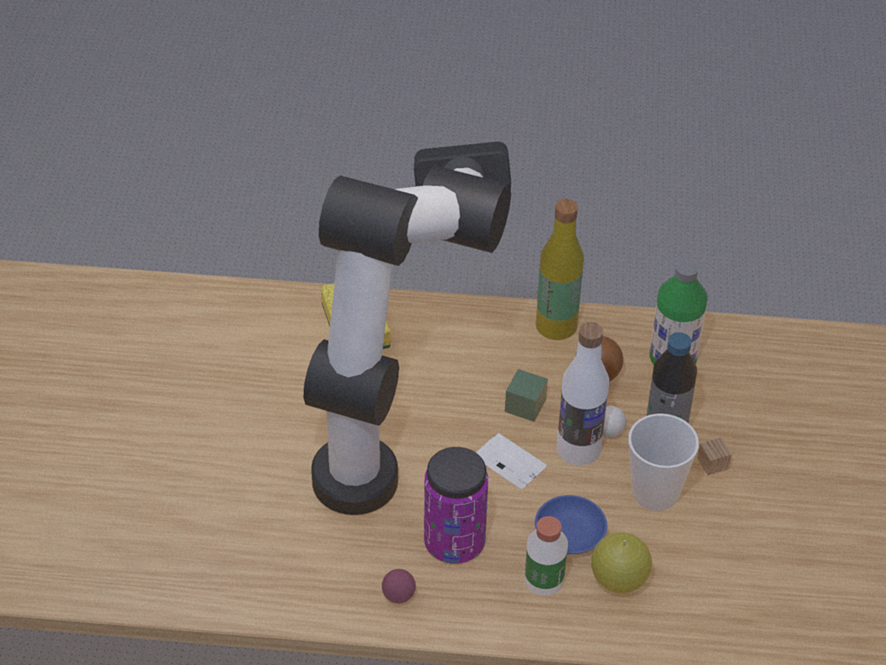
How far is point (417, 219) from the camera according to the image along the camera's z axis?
2162 millimetres

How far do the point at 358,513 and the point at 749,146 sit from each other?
5.756 ft

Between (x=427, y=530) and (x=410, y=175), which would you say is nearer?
(x=427, y=530)

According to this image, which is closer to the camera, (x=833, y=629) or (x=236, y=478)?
(x=833, y=629)

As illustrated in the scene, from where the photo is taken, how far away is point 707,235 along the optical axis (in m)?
3.652

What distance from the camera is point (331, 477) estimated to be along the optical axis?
7.816ft

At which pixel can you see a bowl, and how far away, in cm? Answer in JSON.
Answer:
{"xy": [576, 521], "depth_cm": 237.8}

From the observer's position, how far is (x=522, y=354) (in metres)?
2.583

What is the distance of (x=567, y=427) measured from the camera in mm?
2402

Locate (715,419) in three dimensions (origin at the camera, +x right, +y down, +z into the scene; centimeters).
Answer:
(37.3, 11.9, 250.5)

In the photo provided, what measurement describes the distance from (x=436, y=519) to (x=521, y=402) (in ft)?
0.897

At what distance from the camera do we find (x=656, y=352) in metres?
2.549

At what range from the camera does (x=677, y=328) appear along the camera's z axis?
249.4cm

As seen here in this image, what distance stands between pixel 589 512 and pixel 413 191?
0.503m

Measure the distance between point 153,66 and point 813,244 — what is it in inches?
57.80

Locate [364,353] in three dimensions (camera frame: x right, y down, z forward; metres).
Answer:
(-0.095, 0.025, 2.219)

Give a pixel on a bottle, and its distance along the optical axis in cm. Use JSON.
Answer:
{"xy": [560, 276], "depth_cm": 250.9}

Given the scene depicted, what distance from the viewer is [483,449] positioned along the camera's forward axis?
2.462 metres
